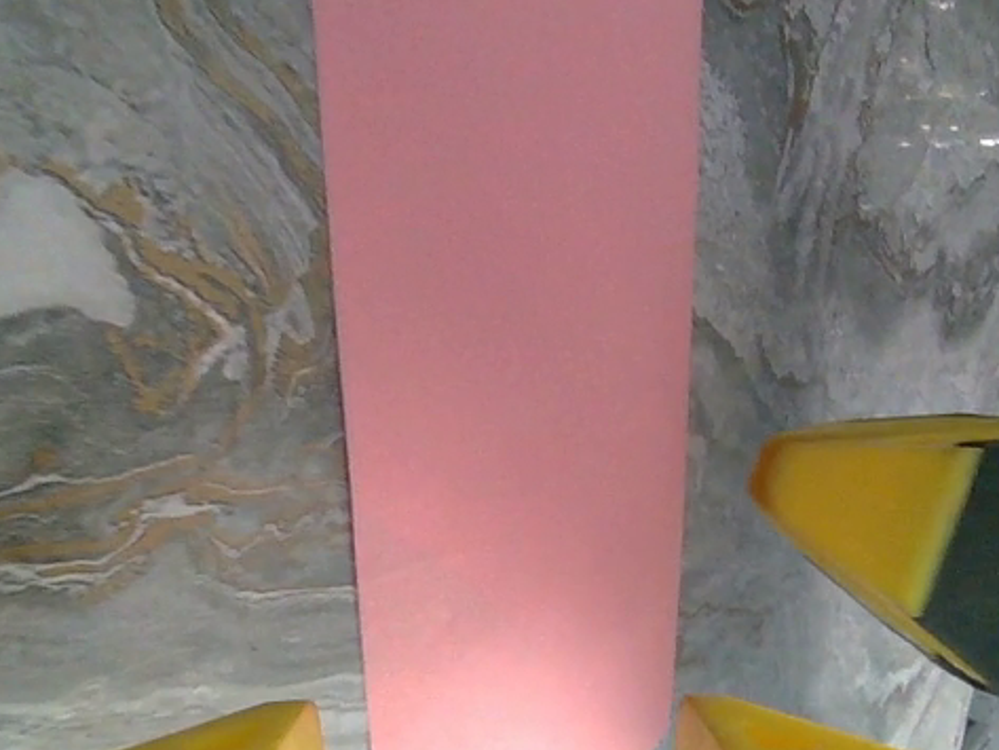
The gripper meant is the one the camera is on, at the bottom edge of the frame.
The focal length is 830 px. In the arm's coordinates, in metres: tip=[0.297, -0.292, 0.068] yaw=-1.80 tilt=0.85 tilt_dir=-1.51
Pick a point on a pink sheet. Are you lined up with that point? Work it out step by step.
Pink sheet: pixel (507, 66)
Going straight down, the gripper lands at: (246, 607)
Offset right in the image ≈ 0.056 m
Offset up in the image ≈ 0.085 m
Image right, in the arm's axes = (cos(yaw), sin(yaw)) = (cos(-1.80), sin(-1.80)) = (-0.227, -0.974)
Image up, in the arm's axes = (-sin(yaw), cos(yaw)) = (0.974, -0.227)
Move = offset right * image right + offset up * image up = 0.056 * (-0.227, -0.974) + 0.085 * (0.974, -0.227) = (0.070, -0.074) m
Goal = tip + move = (0.297, -0.292) + (0.070, -0.074) = (0.367, -0.366) m
Distance to move = sqrt(0.070^2 + (-0.074)^2) = 0.102 m
Lined up (within 0.02 m)? 0.102 >= 0.02, so no
